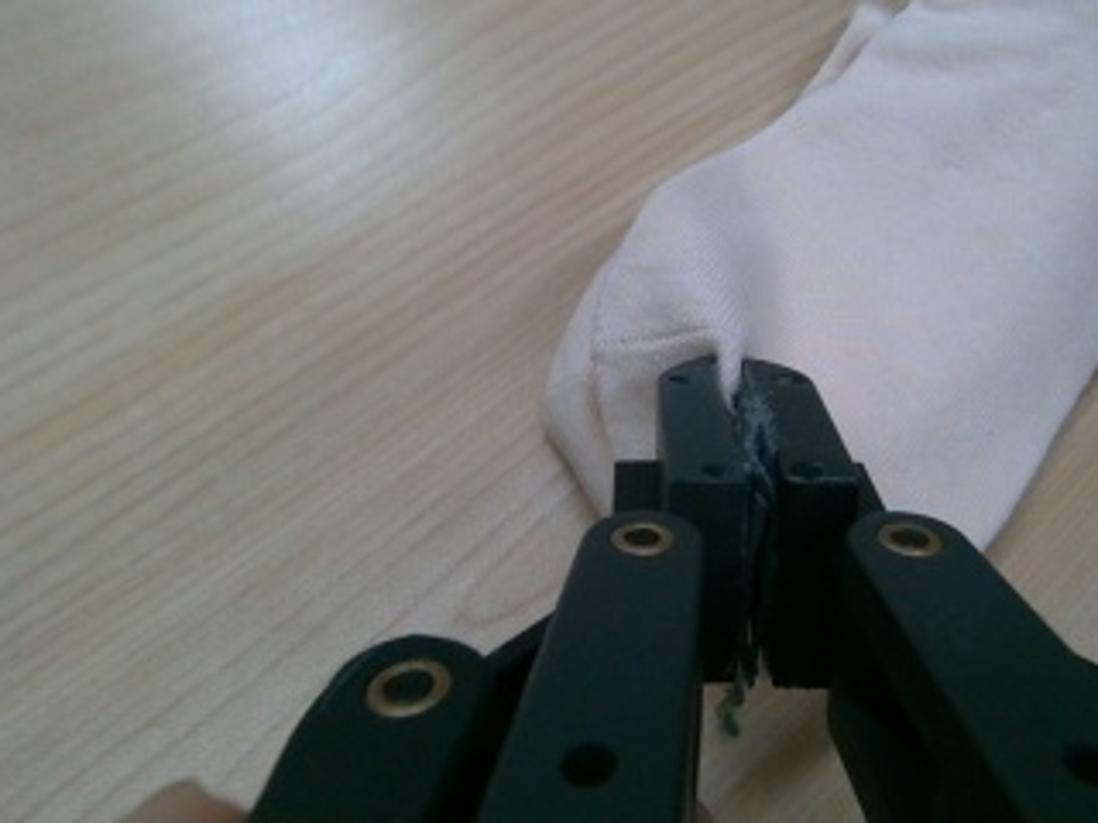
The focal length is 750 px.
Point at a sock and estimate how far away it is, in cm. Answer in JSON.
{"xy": [921, 248], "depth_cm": 14.6}
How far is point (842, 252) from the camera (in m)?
0.143
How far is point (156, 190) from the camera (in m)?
0.159
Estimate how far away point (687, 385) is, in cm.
10.1
